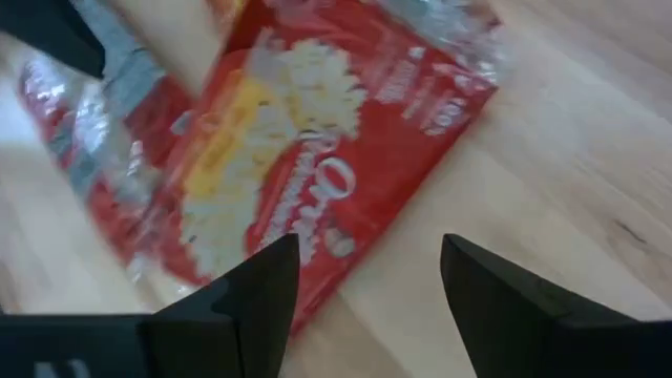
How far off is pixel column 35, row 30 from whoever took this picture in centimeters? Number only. 13.8
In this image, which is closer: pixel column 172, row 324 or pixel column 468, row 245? pixel column 172, row 324
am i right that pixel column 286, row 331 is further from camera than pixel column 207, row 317 Yes.
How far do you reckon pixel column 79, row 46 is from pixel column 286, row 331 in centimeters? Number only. 14.4
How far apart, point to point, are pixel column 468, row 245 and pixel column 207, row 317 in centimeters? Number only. 7.1
